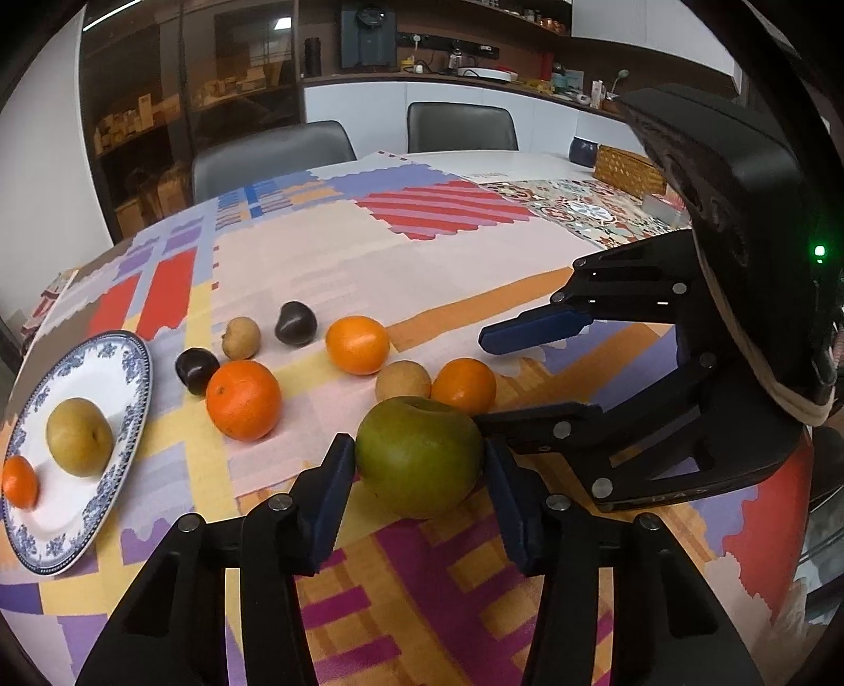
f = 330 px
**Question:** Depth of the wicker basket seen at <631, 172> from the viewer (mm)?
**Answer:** 536 millimeters.

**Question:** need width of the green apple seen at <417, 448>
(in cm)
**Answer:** 4.6 centimeters.

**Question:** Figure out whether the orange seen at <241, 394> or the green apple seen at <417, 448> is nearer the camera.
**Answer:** The green apple.

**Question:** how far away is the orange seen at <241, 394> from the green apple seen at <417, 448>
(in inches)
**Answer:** 3.4 inches.

